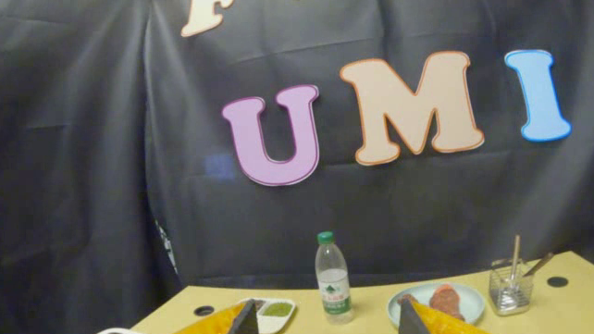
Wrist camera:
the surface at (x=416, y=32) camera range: 76.1 centimeters
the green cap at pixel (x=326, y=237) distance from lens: 56.2 centimeters
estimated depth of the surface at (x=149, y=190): 96.7 centimeters
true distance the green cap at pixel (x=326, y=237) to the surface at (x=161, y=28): 110.2 centimeters
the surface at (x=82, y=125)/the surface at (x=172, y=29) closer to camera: the surface at (x=82, y=125)
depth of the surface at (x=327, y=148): 84.8 centimeters
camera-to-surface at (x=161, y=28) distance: 101.2 centimeters
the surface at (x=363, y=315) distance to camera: 56.8 centimeters
